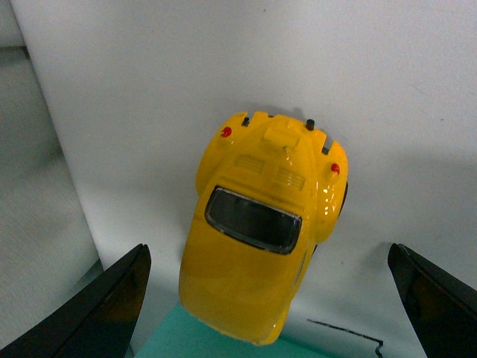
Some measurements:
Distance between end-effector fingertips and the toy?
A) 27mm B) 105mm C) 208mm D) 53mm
A) 27mm
